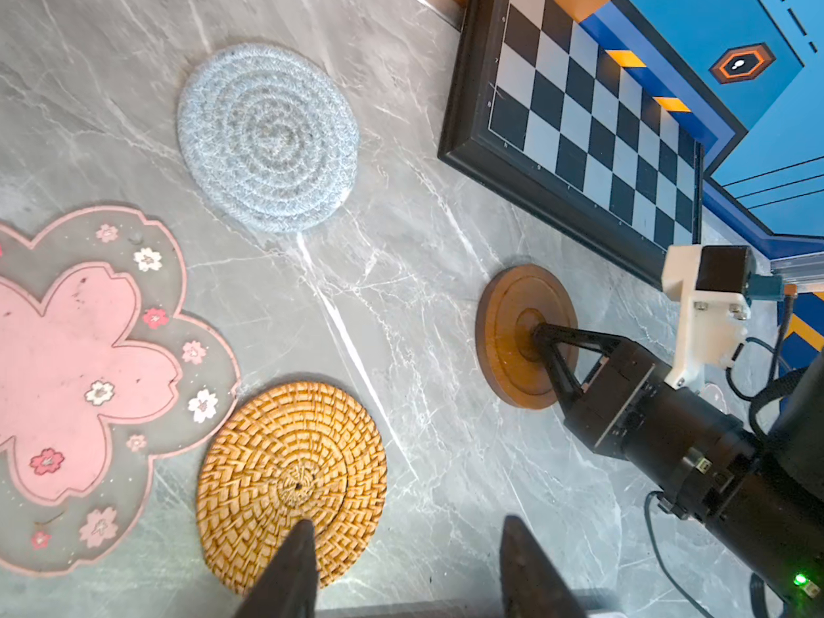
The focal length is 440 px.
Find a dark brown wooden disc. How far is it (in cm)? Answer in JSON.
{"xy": [524, 296], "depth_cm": 35.4}
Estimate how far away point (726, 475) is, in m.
0.235
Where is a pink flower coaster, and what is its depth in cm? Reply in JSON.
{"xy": [37, 368], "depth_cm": 19.6}
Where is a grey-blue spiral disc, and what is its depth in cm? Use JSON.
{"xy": [265, 127], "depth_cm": 25.9}
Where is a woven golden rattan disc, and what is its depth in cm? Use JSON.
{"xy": [296, 458], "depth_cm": 24.8}
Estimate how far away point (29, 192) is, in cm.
20.2
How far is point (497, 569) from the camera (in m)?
0.325
